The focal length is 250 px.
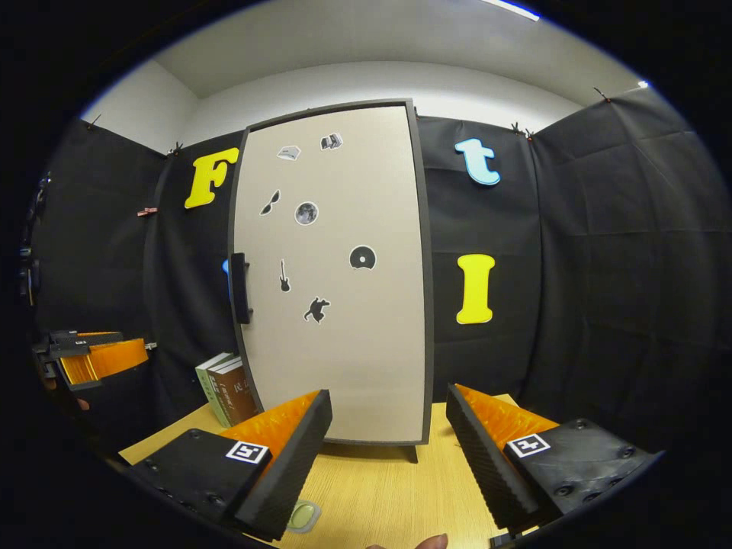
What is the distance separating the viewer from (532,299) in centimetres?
101.7

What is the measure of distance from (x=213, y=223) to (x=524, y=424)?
103.9 cm

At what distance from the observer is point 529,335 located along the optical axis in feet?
3.387

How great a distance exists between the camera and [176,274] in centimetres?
76.3

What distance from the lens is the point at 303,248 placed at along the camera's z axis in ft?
1.416

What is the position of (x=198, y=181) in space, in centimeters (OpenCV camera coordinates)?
(-70.5, -44.3, 77.7)

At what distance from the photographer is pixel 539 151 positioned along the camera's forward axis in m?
0.899

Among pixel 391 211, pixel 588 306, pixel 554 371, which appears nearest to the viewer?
pixel 391 211

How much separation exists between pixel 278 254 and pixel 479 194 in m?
0.926

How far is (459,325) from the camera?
99.7 cm

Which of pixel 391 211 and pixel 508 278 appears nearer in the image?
pixel 391 211

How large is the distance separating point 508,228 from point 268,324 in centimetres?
108.0

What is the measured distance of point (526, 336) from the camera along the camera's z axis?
1033mm

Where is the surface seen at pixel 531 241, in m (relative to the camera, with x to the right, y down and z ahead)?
(0.807, -0.192, 0.999)

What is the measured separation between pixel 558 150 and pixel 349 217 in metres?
1.144

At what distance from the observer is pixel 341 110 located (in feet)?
1.365

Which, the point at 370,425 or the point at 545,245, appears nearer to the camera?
the point at 370,425

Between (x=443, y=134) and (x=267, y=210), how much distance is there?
97.4 cm

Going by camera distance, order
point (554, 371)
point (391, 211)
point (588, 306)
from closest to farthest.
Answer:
point (391, 211)
point (588, 306)
point (554, 371)

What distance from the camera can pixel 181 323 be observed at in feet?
2.491

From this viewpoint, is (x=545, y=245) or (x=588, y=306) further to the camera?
(x=545, y=245)

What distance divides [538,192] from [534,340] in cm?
89.2

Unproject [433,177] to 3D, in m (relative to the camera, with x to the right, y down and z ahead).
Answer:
(0.281, -0.473, 0.943)
